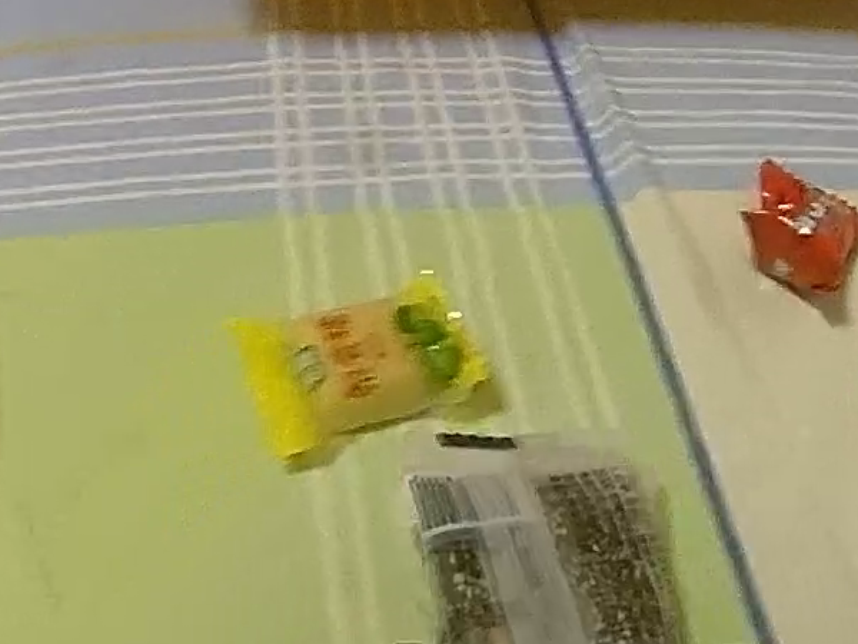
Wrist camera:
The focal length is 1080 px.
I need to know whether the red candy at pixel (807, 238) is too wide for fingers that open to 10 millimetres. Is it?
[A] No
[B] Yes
B
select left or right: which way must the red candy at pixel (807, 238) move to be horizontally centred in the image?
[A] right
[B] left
B
